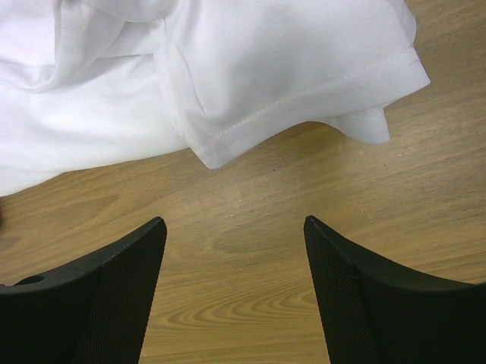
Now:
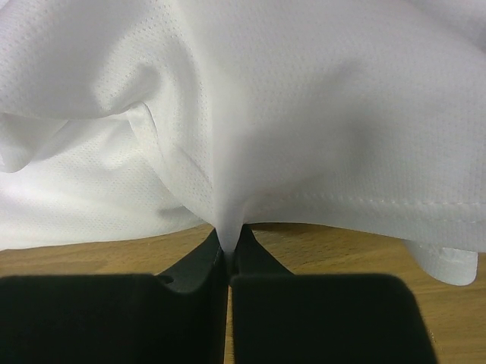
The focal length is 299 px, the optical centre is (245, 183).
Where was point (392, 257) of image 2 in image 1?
[334, 156]
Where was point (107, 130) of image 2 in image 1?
[128, 66]
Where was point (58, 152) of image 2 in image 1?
[93, 85]
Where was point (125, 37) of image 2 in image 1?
out of view
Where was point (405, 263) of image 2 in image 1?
[343, 160]
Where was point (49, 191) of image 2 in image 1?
[83, 117]
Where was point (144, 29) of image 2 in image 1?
out of view
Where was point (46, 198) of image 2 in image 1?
[81, 123]
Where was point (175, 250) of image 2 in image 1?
[175, 174]
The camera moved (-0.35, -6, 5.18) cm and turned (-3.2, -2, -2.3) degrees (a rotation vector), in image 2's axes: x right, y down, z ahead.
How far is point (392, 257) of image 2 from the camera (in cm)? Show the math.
Same point in image 1: (334, 156)
Lens distortion: small
Without the rotation = (334, 156) rotated by (3.2, 2, 2.3) degrees = (347, 143)
Disparity in y = 143 - 257 = -114 px
Pixels from centre = 143 - 183 = -40 px
Depth = (focal length · move down - pixels from centre · move ahead) / disparity = (299 · (-6) - (-40) · 5.18) / (-114) = (-1794 - (-207.2)) / (-114) = -1586.8 / (-114) = 13.9 cm
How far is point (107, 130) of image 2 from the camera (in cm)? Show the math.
Same point in image 1: (128, 66)
Lens distortion: small
Without the rotation = (128, 66) rotated by (3.2, 2, 2.3) degrees = (142, 43)
Disparity in y = 43 - 130 = -87 px
Pixels from centre = 43 - 183 = -140 px
Depth = (focal length · move down - pixels from centre · move ahead) / disparity = (299 · (-6) - (-140) · 5.18) / (-87) = (-1794 - (-725.2)) / (-87) = -1068.8 / (-87) = 12.3 cm
